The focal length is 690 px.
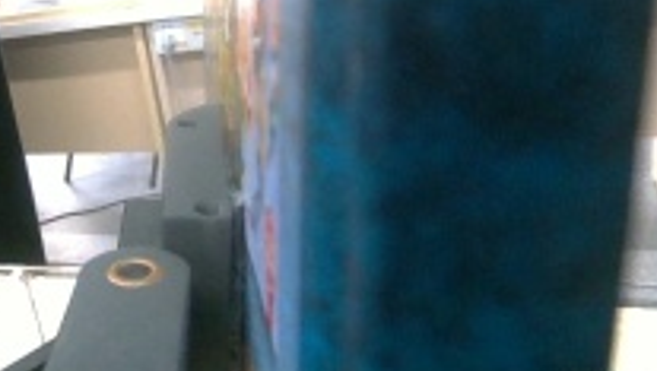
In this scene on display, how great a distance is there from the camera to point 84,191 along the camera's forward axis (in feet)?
7.362

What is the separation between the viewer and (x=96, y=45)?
1662 millimetres

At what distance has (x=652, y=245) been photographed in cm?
180.7

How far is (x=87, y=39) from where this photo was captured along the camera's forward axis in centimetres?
166.2

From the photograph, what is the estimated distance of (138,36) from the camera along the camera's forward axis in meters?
1.620

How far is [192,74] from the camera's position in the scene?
163.6cm
